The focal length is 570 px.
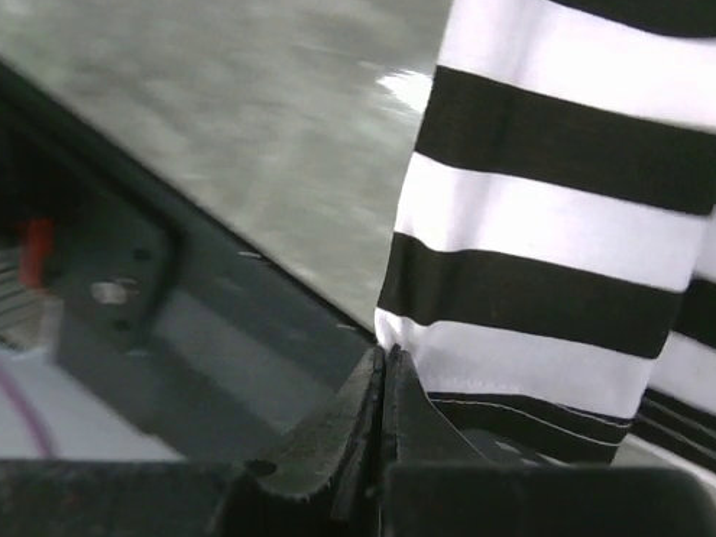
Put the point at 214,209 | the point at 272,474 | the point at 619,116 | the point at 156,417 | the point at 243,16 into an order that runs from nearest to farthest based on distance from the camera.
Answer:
the point at 272,474 < the point at 619,116 < the point at 243,16 < the point at 214,209 < the point at 156,417

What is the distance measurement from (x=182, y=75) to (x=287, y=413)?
137 mm

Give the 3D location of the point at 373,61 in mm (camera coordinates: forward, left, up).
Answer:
(179, -5, 64)

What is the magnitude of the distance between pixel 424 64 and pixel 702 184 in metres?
0.086

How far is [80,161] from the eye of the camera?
0.803 feet

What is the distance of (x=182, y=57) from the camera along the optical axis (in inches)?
8.30

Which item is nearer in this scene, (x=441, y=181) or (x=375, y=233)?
(x=441, y=181)

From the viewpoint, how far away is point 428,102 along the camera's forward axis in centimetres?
16.1

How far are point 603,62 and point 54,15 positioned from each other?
0.673 ft

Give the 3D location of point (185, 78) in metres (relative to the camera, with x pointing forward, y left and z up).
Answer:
(0.213, 0.062, 0.068)

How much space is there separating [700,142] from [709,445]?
90 millimetres

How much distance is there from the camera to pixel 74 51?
233 mm

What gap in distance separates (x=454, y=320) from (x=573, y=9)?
8.9cm

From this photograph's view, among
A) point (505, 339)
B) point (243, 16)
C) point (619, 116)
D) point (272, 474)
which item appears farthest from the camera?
point (243, 16)

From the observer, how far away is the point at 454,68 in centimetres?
15.5

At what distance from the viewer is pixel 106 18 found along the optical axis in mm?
221

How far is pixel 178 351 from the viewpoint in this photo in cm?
25.7

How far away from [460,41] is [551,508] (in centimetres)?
14.4

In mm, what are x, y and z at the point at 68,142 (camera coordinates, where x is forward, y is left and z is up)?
(250, 120, 52)

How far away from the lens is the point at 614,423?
16.4cm

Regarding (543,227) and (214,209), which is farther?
(214,209)

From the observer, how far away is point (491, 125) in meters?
0.155

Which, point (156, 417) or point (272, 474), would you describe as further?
point (156, 417)
